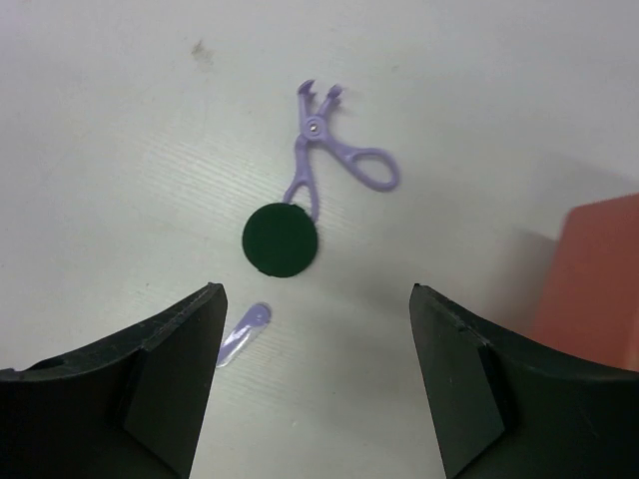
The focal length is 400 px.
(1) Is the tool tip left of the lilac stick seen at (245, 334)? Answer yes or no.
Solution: No.
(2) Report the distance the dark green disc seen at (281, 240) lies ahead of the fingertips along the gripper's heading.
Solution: ~0.095 meters.
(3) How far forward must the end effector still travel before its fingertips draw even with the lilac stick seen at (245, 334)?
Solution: ~0.048 meters.
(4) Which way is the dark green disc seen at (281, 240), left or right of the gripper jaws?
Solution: Left.
